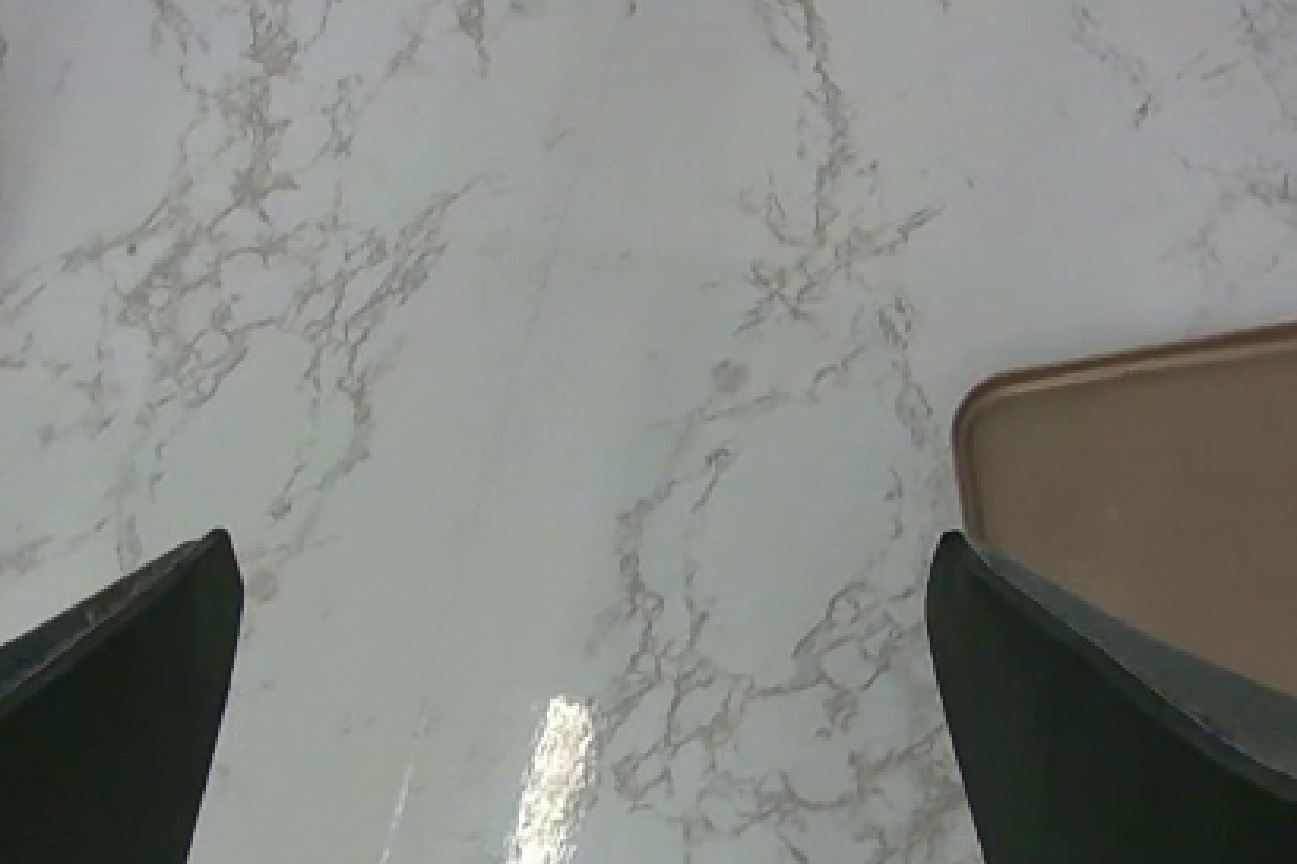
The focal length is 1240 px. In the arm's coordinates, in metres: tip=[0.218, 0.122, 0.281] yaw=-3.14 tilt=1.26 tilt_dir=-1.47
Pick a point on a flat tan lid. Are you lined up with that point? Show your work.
Flat tan lid: pixel (1295, 488)
Where the gripper would land if lowered straight down: (842, 771)
Gap right in the picture ≈ 0.144 m
Gap up in the picture ≈ 0.078 m
Picture right, in the arm's axes = (cos(yaw), sin(yaw)) = (cos(-3.14), sin(-3.14)) = (-1.000, -0.002)
Picture up, in the arm's axes = (-sin(yaw), cos(yaw)) = (0.002, -1.000)
Move = gap right * picture right + gap up * picture up = 0.144 * (-1.000, -0.002) + 0.078 * (0.002, -1.000) = (-0.144, -0.078) m
New position = tip + move = (0.218, 0.122) + (-0.144, -0.078) = (0.074, 0.044) m
Length of the move = sqrt((-0.144)^2 + (-0.078)^2) = 0.164 m
Lined up (within 0.02 m)? 0.164 >= 0.02, so no
